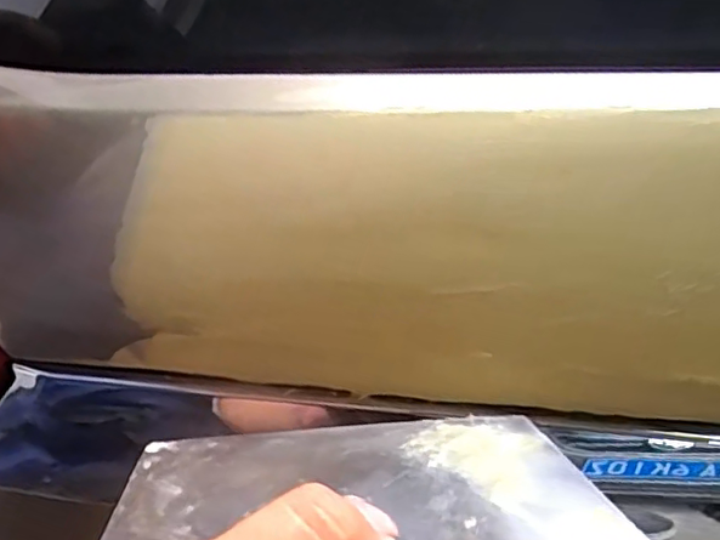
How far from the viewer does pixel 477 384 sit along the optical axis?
0.240 m

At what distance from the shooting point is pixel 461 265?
9.25 inches

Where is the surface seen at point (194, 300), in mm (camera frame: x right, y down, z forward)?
(-61, 11, 255)

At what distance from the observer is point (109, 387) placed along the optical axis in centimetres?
27.0

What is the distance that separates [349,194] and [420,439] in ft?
0.287

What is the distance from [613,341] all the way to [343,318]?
0.299 ft

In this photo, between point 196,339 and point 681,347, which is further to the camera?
point 196,339

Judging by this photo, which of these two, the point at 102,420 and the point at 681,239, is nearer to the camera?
the point at 681,239

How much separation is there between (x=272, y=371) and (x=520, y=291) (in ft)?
0.308

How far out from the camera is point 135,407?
27.2cm

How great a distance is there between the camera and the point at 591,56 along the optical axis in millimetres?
259

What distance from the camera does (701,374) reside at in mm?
224

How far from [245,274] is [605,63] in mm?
152

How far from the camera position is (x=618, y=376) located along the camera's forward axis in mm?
229

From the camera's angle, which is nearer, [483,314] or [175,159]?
[483,314]

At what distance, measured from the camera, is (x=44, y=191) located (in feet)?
0.997

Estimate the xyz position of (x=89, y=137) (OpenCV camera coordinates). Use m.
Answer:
(-0.113, -0.055, 0.289)

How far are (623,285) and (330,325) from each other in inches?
3.91

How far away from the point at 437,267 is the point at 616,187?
0.210 ft

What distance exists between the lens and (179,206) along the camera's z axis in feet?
0.854

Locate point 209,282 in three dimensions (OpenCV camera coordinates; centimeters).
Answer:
(-5.5, 0.5, 25.4)
